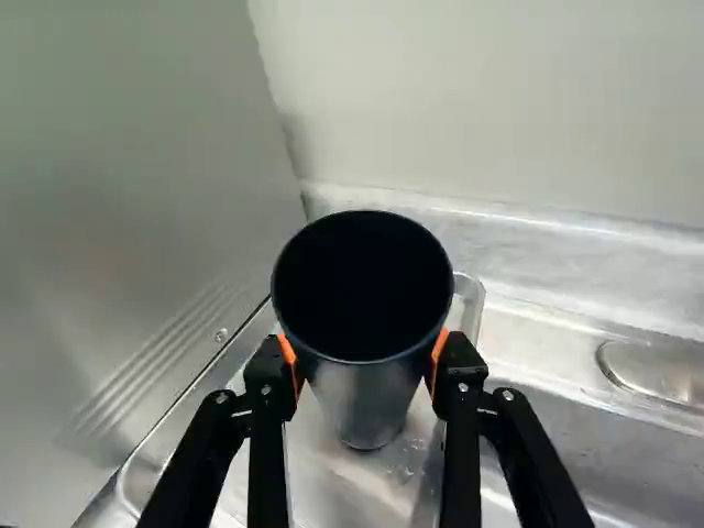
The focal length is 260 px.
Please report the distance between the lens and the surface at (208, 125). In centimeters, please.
20.7 centimeters

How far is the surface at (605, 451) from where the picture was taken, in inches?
8.4 inches

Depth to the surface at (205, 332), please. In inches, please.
9.8 inches

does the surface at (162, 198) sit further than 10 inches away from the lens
no

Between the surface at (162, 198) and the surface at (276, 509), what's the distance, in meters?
0.205 meters

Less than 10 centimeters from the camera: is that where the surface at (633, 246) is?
no

